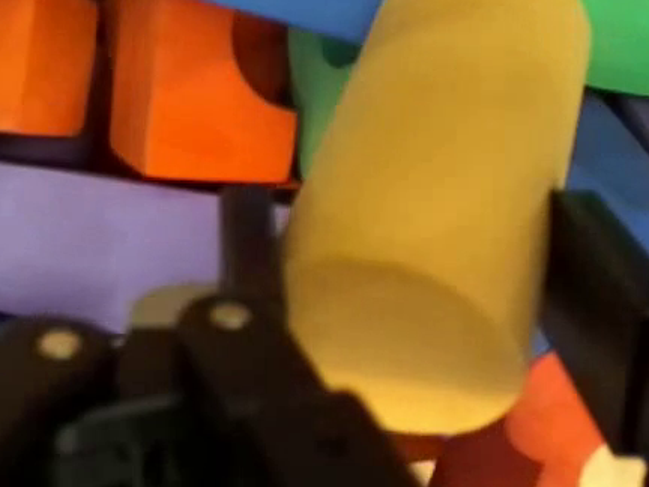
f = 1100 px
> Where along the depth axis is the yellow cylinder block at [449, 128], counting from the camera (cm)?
16.9
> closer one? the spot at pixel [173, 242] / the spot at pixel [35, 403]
spot at pixel [35, 403]
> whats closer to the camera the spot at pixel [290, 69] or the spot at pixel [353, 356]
spot at pixel [353, 356]
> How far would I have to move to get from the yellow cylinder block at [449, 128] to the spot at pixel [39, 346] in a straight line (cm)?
7.9
